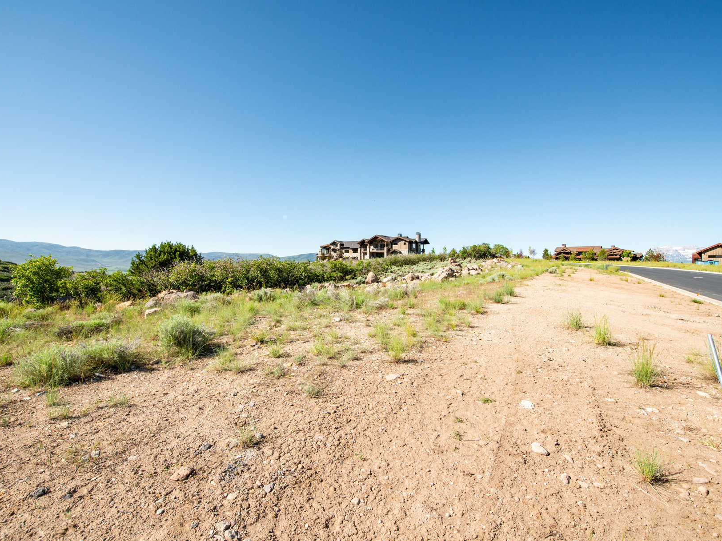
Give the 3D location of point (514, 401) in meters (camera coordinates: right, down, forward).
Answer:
(1.85, 1.60, 3.64)

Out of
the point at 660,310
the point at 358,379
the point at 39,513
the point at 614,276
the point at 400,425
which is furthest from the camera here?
the point at 614,276

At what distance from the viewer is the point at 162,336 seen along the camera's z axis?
17.4 feet

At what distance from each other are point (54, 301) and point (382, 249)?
56.0 metres

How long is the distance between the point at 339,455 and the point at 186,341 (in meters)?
4.01

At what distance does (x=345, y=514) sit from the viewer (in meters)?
2.11

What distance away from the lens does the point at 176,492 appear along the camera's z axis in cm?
222

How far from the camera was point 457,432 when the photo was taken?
9.86 feet

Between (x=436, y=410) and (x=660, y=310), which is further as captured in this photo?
(x=660, y=310)

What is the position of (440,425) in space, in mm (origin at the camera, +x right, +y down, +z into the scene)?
(835, 1647, 3138)

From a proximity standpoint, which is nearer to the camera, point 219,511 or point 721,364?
point 219,511

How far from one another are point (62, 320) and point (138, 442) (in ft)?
23.5

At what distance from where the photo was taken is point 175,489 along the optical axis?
225 cm

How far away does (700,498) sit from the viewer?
2.20m

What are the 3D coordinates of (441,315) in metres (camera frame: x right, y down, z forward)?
(2.11, 1.20, 7.86)

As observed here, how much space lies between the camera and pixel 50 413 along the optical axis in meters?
3.18

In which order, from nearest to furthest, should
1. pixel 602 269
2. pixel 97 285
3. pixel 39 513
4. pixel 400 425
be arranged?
pixel 39 513, pixel 400 425, pixel 97 285, pixel 602 269

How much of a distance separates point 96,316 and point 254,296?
436cm

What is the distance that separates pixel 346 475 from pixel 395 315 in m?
5.60

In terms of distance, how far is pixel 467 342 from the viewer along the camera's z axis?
5880mm

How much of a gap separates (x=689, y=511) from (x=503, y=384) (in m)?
2.00

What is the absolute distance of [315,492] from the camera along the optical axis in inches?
90.0

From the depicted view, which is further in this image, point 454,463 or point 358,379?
point 358,379
